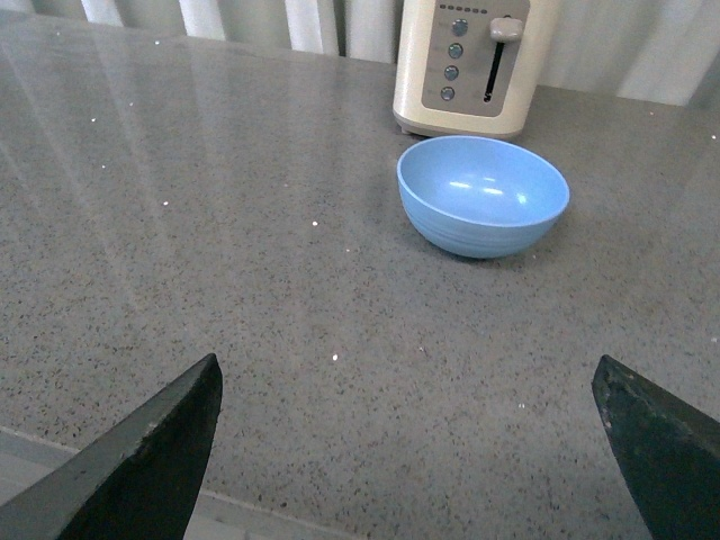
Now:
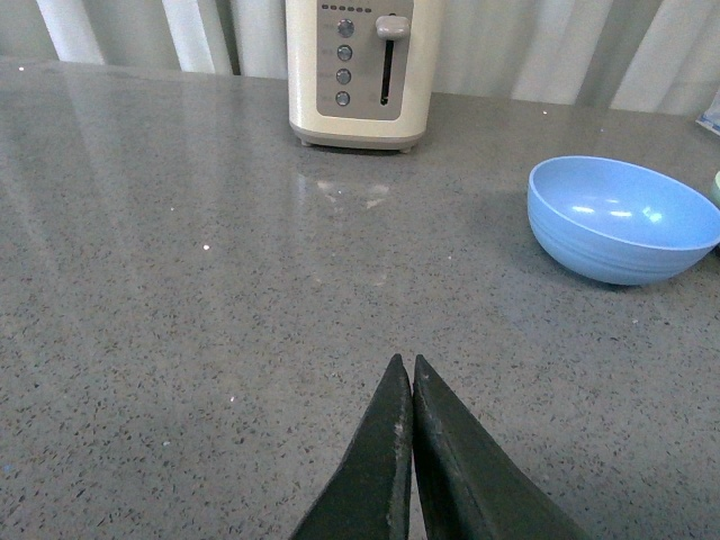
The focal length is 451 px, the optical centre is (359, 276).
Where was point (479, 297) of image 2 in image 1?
[558, 297]
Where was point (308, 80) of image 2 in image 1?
[417, 74]
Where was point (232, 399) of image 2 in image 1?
[335, 358]
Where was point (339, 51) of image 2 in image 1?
[450, 48]
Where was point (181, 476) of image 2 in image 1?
[297, 411]
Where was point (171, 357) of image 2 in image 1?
[287, 316]
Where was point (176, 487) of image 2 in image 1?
[293, 419]
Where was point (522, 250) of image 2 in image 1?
[606, 256]
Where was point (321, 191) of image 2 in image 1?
hidden
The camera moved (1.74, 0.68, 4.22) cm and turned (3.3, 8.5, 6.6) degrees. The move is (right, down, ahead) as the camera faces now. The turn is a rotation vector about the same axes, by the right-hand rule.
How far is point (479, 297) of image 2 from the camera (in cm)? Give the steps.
Same point in image 1: (558, 297)
Lens distortion: small
Without the rotation = (558, 297) rotated by (-3.3, -8.5, -6.6) degrees = (485, 303)
Shift in x = 485 - 479 = 6 px, too small to triangulate
Estimated depth ~ 32.3 cm
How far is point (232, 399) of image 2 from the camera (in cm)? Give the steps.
Same point in image 1: (335, 358)
Lens distortion: small
Without the rotation = (335, 358) rotated by (-3.3, -8.5, -6.6) degrees = (278, 393)
Shift in x = 278 - 232 = 46 px
Pixels from centre = 278 - 359 = -81 px
Depth = (focal length * move right - pixels from centre * move ahead) / shift = (451 * 1.74 - (-81) * 4.22) / 46 = (784.74 - (-341.82)) / 46 = 1126.56 / 46 = 24.5 cm
